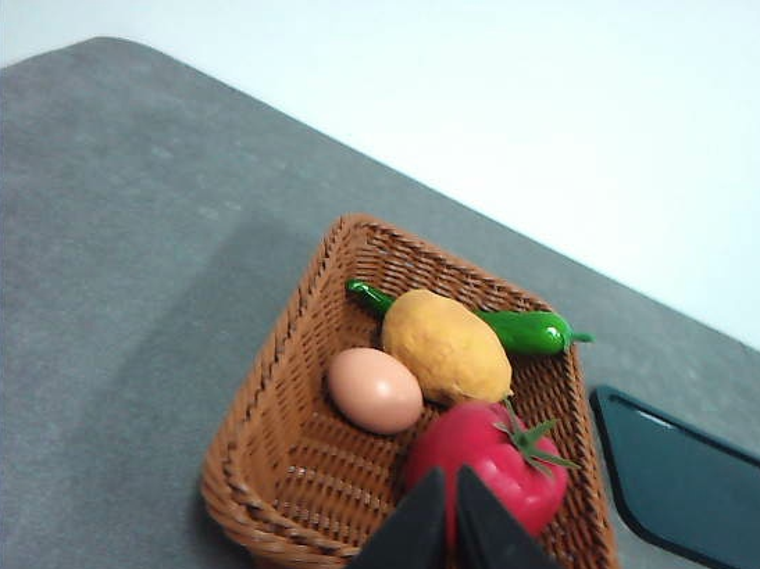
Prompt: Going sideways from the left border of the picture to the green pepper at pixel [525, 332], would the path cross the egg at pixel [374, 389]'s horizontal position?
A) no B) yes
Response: B)

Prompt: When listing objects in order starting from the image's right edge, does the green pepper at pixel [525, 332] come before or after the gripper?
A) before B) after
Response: A)

